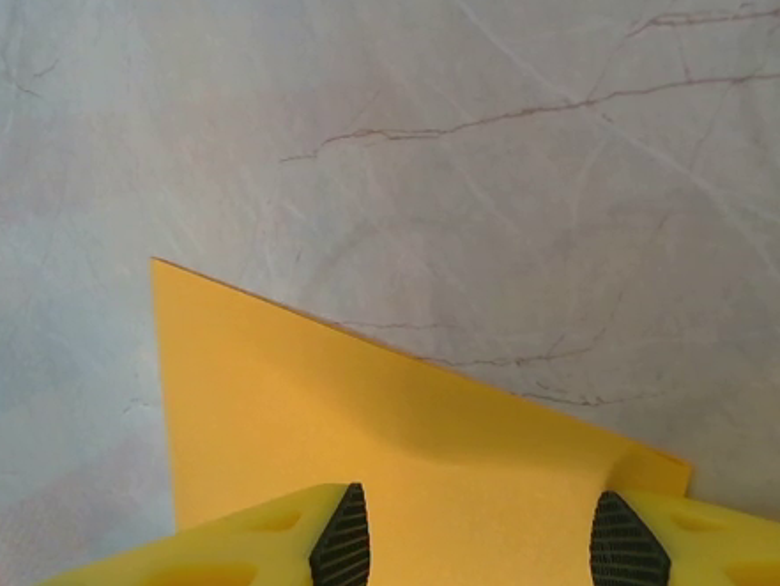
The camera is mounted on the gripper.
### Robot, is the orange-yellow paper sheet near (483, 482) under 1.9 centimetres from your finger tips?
Yep

